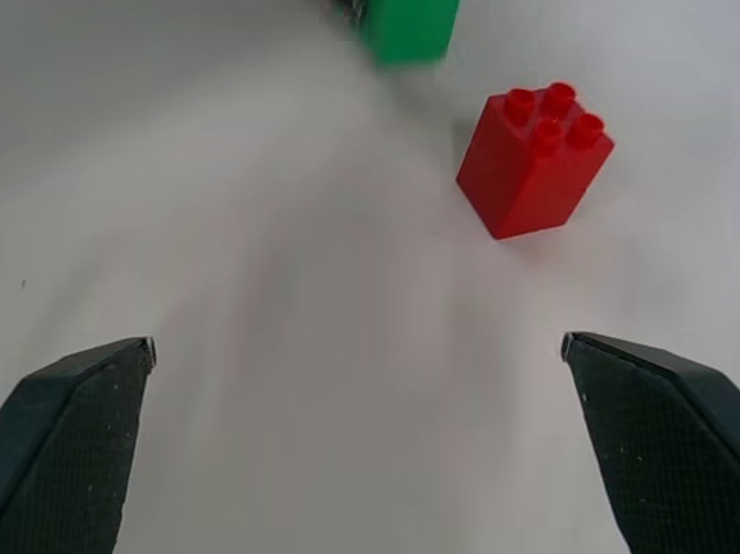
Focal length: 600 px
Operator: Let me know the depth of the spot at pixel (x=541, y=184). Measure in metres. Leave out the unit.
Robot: 0.190
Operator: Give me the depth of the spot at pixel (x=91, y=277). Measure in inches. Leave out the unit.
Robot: 6.9
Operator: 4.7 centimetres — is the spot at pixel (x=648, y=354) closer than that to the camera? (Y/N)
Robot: N
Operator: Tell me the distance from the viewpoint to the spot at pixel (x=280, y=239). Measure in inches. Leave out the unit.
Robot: 7.8
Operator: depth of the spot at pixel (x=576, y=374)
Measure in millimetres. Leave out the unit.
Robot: 102
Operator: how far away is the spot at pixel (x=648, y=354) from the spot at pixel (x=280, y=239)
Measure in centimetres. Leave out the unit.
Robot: 13.4
